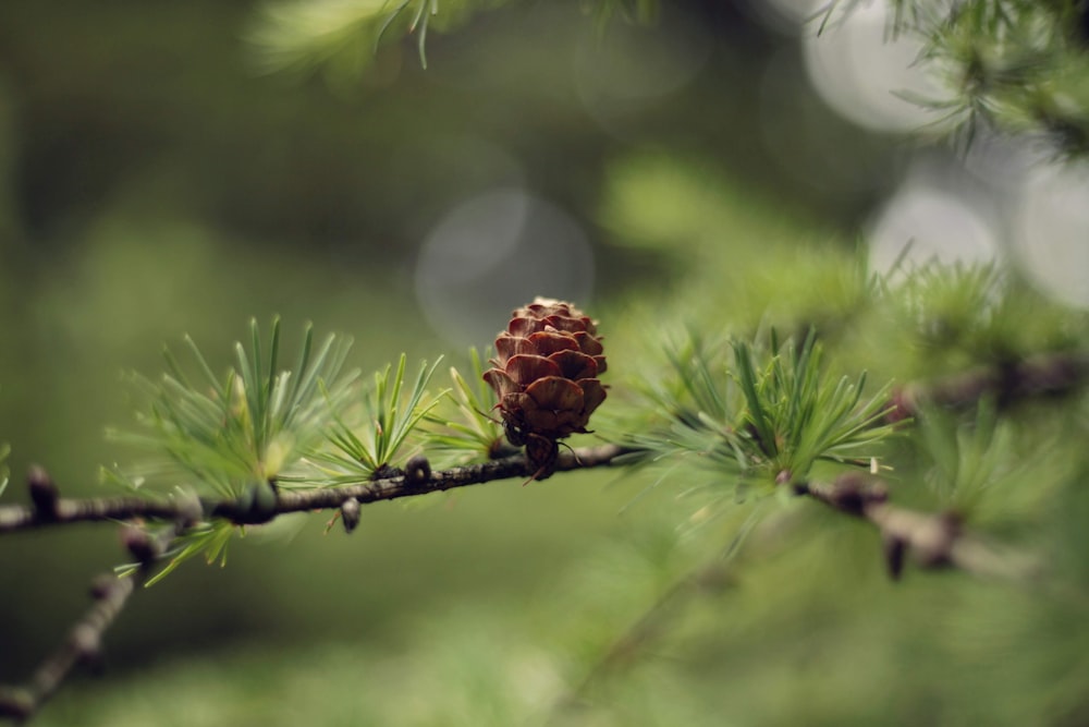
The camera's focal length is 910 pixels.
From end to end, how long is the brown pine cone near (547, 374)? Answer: 2.8 cm.
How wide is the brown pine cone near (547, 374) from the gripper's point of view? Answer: 1.9 cm.
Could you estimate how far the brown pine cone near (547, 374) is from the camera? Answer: 15.5 cm.
